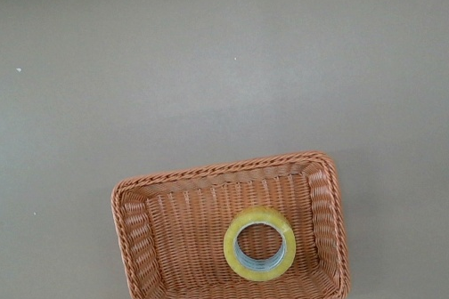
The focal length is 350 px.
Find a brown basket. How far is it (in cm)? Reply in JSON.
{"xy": [175, 215], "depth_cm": 58.8}
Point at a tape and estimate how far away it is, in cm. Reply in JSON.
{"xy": [251, 269], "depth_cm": 54.6}
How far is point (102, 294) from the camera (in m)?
0.621
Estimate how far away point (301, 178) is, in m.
0.564
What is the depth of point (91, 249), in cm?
61.0
